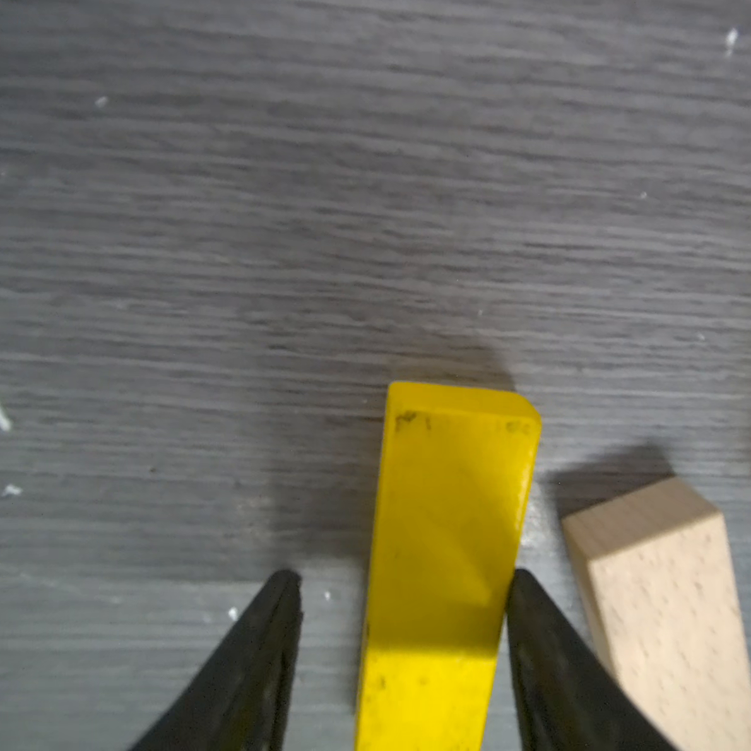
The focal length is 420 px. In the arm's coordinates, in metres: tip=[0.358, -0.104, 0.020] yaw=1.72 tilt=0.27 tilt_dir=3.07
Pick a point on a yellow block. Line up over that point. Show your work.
Yellow block: pixel (444, 552)
Where the gripper would land: (392, 597)
Gap right in the picture ~ 0.009 m
Gap up in the picture ~ 0.020 m
Picture right, in the arm's axes = (cos(yaw), sin(yaw)) = (cos(1.72), sin(1.72)) = (-0.149, 0.989)
Picture up, in the arm's axes = (-sin(yaw), cos(yaw)) = (-0.989, -0.149)
Move = gap right * picture right + gap up * picture up = 0.009 * (-0.149, 0.989) + 0.020 * (-0.989, -0.149) = (-0.021, 0.006) m
Goal = tip + move = (0.358, -0.104) + (-0.021, 0.006) = (0.337, -0.098) m
Distance to move = sqrt((-0.021)**2 + 0.006**2) = 0.022 m
Lined up before the move (within 0.02 m)? 0.022 >= 0.02, so no
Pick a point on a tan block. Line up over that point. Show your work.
Tan block: pixel (661, 616)
Where the gripper would land: (392, 597)
Gap right in the picture ~ 0.053 m
Gap up in the picture ~ 0.003 m
Picture right, in the arm's axes = (cos(yaw), sin(yaw)) = (cos(1.72), sin(1.72)) = (-0.149, 0.989)
Picture up, in the arm's axes = (-sin(yaw), cos(yaw)) = (-0.989, -0.149)
Move = gap right * picture right + gap up * picture up = 0.053 * (-0.149, 0.989) + 0.003 * (-0.989, -0.149) = (-0.011, 0.052) m
Goal = tip + move = (0.358, -0.104) + (-0.011, 0.052) = (0.347, -0.052) m
Distance to move = sqrt((-0.011)**2 + 0.052**2) = 0.053 m
Lined up before the move (within 0.02 m)? 0.053 >= 0.02, so no
